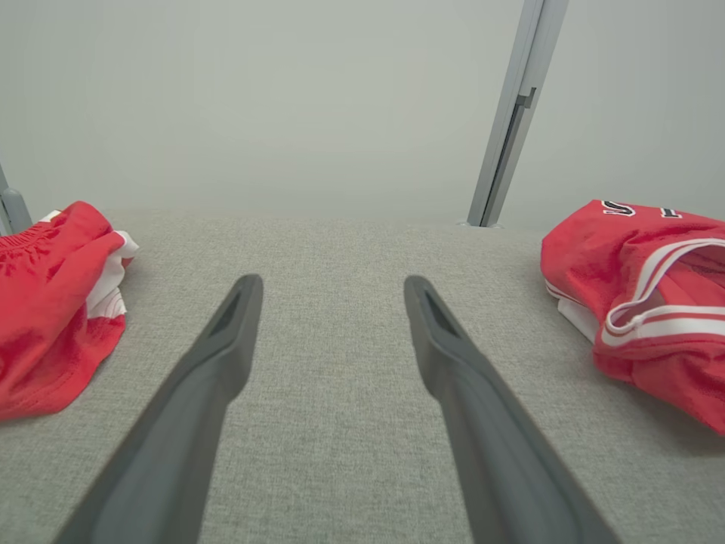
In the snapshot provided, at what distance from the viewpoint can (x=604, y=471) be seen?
198 millimetres

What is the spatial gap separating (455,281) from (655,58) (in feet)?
1.97

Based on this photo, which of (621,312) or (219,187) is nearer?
(621,312)

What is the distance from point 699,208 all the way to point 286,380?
35.39 inches

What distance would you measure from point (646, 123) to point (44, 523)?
0.90 m

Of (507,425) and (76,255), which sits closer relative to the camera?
(507,425)

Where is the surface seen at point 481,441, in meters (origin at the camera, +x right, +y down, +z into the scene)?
(0.020, 0.028, 0.064)

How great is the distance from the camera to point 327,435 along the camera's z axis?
0.656 ft

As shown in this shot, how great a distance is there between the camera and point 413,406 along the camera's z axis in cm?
21.9

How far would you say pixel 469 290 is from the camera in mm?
318

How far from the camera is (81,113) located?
2.105ft

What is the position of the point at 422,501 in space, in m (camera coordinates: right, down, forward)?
(0.028, 0.109, 0.179)

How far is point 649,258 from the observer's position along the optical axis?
236 mm

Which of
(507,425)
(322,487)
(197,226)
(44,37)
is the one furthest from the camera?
(44,37)

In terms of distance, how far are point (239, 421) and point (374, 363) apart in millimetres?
88

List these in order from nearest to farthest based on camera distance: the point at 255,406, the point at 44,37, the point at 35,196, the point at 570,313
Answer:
the point at 255,406
the point at 570,313
the point at 44,37
the point at 35,196

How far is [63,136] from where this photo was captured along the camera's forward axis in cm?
66.5

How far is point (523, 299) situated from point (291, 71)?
0.53m

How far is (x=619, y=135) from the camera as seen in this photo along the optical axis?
2.195 ft

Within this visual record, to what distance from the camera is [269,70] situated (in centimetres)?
60.9

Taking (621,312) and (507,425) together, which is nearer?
(507,425)

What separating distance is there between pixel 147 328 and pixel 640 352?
30.9 centimetres

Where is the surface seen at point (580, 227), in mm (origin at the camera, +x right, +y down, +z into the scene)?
(174, -36, 301)
